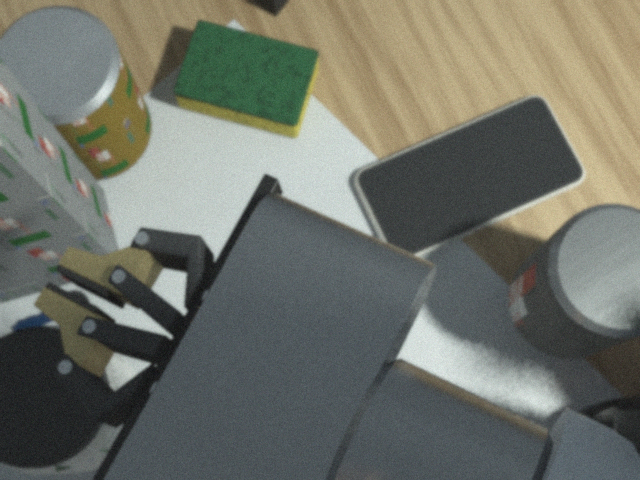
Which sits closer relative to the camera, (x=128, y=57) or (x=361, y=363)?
(x=361, y=363)

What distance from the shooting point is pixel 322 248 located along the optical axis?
0.29m

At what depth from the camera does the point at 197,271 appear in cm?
29.5

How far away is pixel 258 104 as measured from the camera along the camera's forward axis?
0.58m

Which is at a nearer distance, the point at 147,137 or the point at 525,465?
the point at 525,465

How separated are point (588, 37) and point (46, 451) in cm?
44.9

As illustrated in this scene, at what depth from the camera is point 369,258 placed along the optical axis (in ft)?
0.95

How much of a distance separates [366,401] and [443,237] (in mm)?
331

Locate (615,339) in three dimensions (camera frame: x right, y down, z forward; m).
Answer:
(0.159, 0.053, 0.476)

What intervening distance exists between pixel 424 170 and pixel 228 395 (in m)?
0.34

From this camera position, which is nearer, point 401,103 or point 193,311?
point 193,311

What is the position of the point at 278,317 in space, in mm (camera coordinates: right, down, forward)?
(-13, 25, 285)

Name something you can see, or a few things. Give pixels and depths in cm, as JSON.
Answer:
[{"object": "can", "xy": [581, 285], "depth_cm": 47.1}]

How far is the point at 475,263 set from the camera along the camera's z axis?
586 mm

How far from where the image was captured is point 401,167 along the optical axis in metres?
0.59

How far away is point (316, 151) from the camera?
60.5 cm

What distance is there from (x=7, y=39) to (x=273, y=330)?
1.012 feet

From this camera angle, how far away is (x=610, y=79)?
2.031 ft
